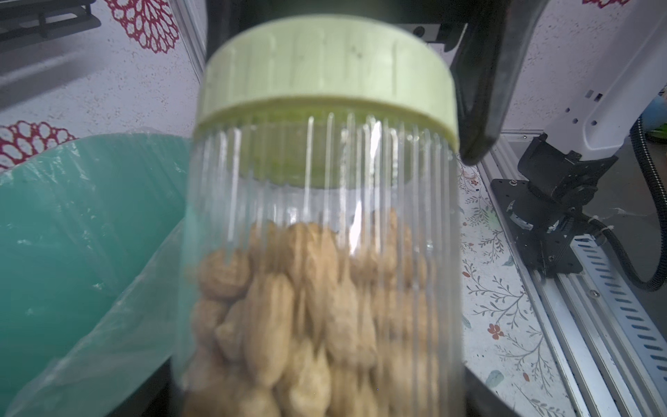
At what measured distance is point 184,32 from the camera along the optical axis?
62.4 centimetres

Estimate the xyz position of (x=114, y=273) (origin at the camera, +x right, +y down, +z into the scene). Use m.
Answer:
(-0.216, 0.067, 0.249)

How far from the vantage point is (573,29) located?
0.490 metres

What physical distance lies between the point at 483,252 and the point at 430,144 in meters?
0.430

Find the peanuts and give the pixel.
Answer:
(288,307)

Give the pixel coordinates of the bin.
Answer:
[54, 234]

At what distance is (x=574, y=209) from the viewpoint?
1.206ft

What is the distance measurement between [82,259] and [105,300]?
4.7cm

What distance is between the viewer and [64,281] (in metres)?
0.216

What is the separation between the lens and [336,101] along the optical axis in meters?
0.048

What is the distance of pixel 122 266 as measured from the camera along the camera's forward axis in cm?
25.4

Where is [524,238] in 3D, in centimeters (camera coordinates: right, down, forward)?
(34.9, 5.1, 39.1)

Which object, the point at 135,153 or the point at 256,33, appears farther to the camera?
the point at 135,153

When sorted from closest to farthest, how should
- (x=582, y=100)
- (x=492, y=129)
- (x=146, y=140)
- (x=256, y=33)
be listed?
(x=256, y=33) → (x=492, y=129) → (x=146, y=140) → (x=582, y=100)

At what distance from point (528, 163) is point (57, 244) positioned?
2.014 feet

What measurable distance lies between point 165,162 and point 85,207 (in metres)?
0.085

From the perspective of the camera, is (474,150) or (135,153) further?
(135,153)

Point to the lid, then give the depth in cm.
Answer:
(324, 72), 4.8 cm

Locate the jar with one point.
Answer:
(317,217)

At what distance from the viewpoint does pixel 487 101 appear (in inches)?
3.00

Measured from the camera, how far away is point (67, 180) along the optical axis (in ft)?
0.713
